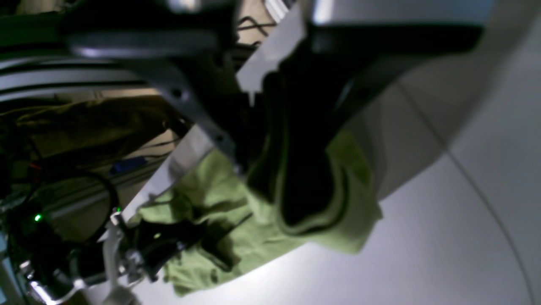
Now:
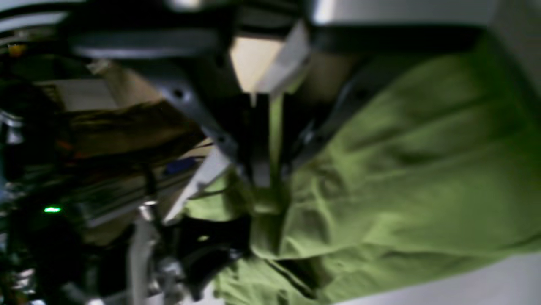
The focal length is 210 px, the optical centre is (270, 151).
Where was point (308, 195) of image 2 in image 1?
[222, 208]
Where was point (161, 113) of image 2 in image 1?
[107, 112]
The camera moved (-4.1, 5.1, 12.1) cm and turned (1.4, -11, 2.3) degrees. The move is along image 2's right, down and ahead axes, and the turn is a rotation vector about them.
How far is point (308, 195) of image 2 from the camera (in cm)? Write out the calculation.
Match in image 1: (222, 208)
Lens distortion: small
With the camera's turn undone = (222, 208) rotated by (-1.4, 11, -2.3) degrees = (265, 213)
Shift in x = 265 - 308 = -43 px
Pixels from centre = 265 - 270 = -5 px
Depth = (focal length * move right - pixels from centre * move ahead) / shift = (210 * (-4.1) - (-5) * 12.1) / (-43) = (-861 - (-60.5)) / (-43) = -800.5 / (-43) = 18.6 cm
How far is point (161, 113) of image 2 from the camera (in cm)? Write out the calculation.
Match in image 1: (107, 112)
Lens distortion: too large to triangulate
Depth ≈ 91.6 cm
